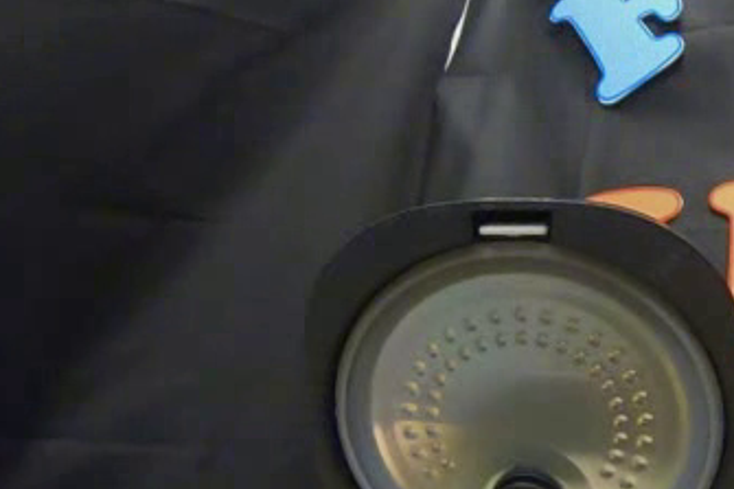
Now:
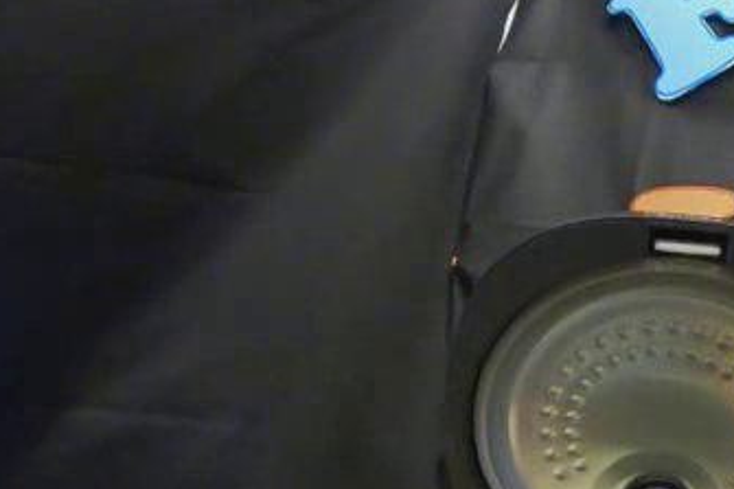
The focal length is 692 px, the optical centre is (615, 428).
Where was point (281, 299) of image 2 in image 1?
[236, 322]
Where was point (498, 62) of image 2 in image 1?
[444, 79]
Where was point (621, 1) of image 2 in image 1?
[561, 8]
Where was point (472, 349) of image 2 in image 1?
[324, 347]
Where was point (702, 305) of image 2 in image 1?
[543, 289]
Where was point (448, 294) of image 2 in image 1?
hidden
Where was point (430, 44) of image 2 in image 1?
[375, 65]
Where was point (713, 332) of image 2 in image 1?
[559, 316]
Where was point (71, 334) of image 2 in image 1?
[34, 364]
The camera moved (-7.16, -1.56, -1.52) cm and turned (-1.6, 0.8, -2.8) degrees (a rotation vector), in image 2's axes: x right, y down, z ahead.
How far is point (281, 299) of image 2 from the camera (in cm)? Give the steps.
Same point in image 1: (236, 322)
Lens distortion: too large to triangulate
Depth by eye ≈ 82.4 cm
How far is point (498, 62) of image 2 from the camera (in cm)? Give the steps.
Same point in image 1: (444, 79)
Lens distortion: too large to triangulate
Depth by eye ≈ 103.4 cm
